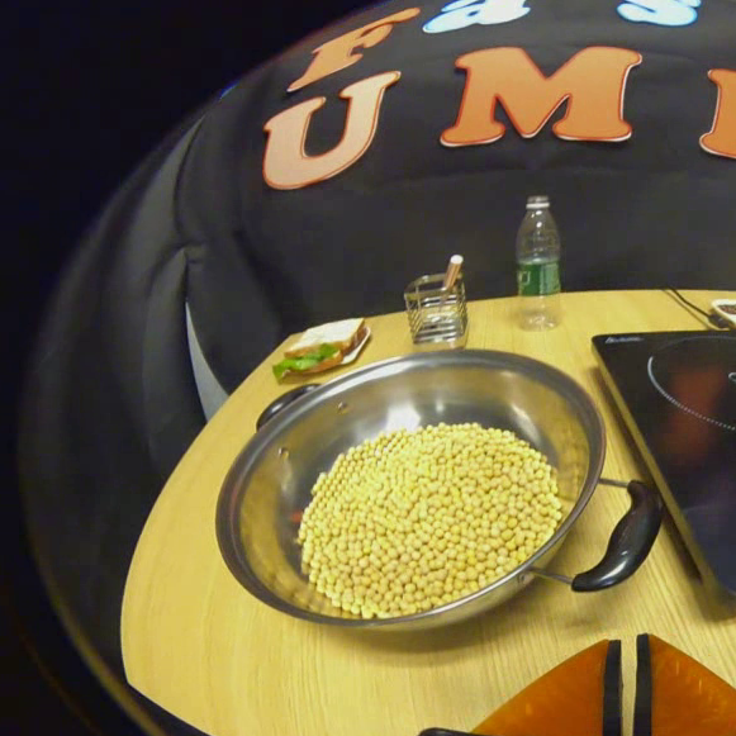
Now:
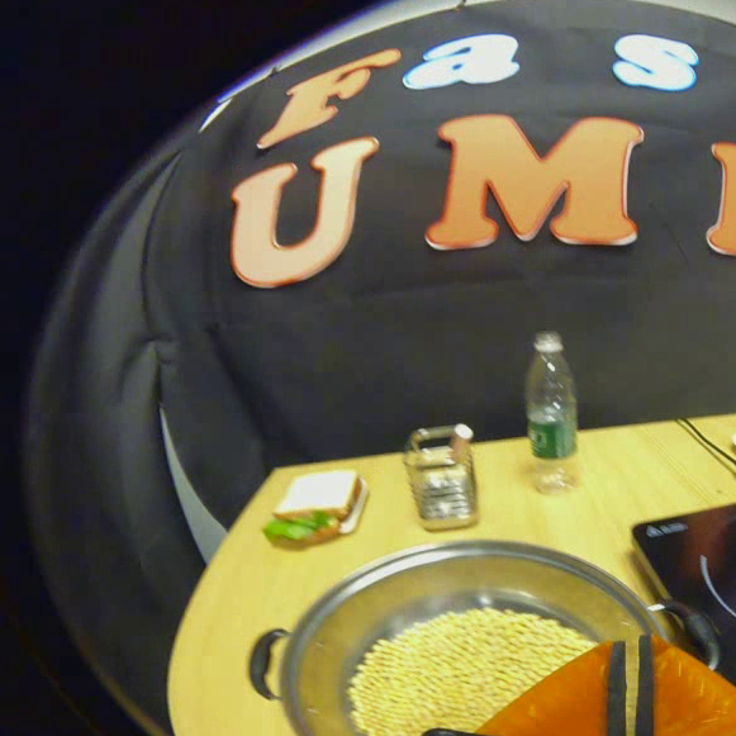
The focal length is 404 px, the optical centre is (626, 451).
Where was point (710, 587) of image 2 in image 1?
[653, 380]
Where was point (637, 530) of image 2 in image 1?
[598, 340]
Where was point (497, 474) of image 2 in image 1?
[487, 316]
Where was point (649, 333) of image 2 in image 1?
[643, 217]
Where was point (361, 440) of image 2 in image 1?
[370, 308]
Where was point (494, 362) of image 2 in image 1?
[494, 234]
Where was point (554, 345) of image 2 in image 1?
[542, 204]
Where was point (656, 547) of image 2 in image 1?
[611, 352]
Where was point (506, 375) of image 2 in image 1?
[503, 243]
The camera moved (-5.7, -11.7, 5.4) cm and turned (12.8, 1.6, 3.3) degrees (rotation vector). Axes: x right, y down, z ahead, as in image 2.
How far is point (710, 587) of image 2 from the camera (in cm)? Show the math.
Match in image 1: (653, 380)
Lens distortion: too large to triangulate
Estimated depth ≈ 30.3 cm
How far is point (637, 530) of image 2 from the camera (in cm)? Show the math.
Match in image 1: (598, 340)
Lens distortion: too large to triangulate
Estimated depth ≈ 36.9 cm
